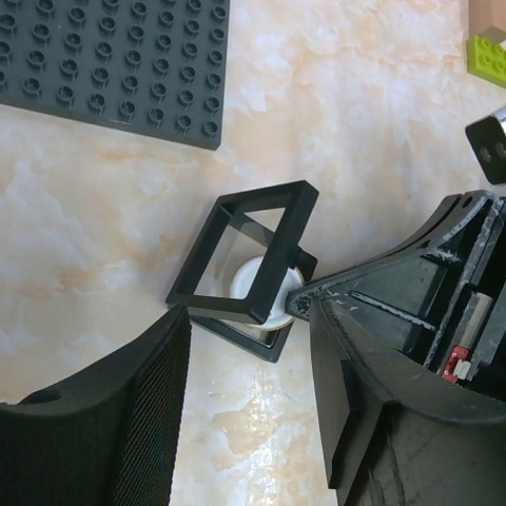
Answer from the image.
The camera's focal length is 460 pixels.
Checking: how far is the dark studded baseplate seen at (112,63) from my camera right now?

That's 25.4 centimeters.

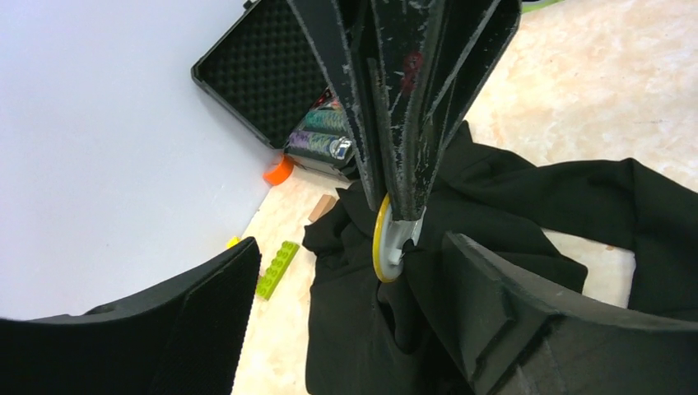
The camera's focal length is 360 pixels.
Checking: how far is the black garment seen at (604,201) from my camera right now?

That's 32.0 centimeters.

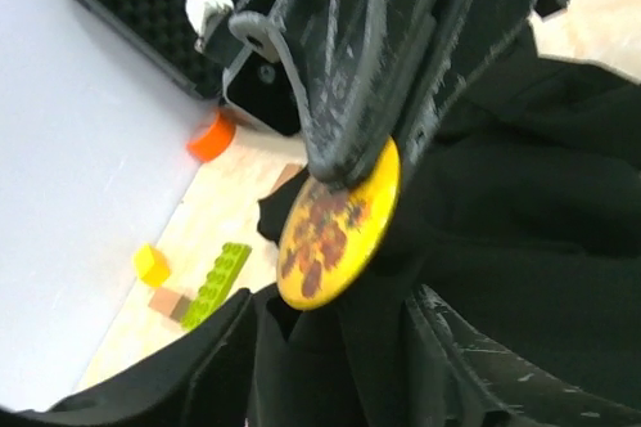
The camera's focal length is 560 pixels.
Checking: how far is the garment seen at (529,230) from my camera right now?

That's 31.5 centimeters.

